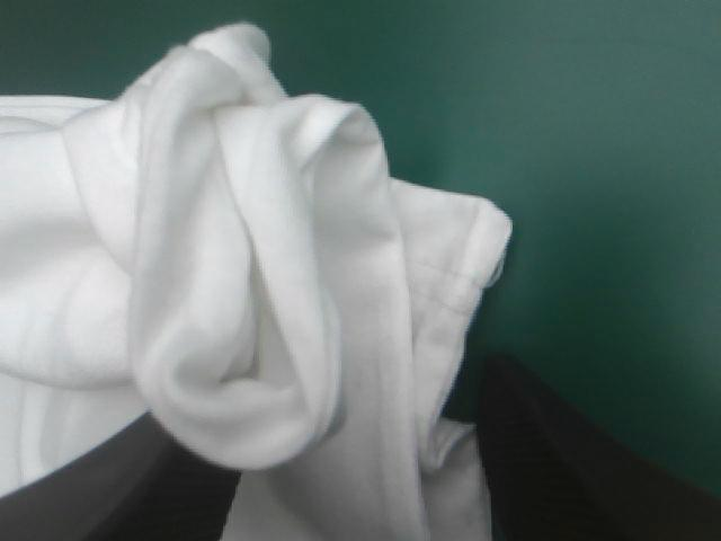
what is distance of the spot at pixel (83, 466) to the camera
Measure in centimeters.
7.5 cm
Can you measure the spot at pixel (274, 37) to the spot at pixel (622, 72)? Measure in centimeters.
8.6 cm
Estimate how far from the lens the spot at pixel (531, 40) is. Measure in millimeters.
124 mm
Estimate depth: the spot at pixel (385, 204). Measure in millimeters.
113 mm
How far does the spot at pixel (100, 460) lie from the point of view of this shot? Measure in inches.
3.0 in
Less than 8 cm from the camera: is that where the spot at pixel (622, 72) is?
nope
